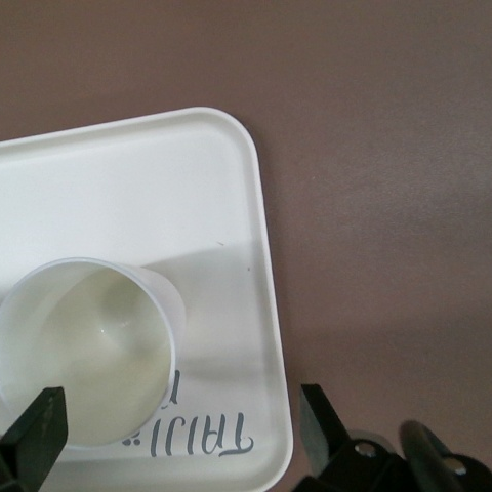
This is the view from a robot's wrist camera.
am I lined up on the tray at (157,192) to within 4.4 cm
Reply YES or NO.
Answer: NO
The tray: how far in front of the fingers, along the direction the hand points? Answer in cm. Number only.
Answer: 8.0
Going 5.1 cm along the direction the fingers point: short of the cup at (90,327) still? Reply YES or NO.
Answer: YES
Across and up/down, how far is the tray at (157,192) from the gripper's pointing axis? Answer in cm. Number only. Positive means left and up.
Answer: 1.9, 8.4
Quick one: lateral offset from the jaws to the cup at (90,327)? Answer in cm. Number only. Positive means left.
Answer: 5.8
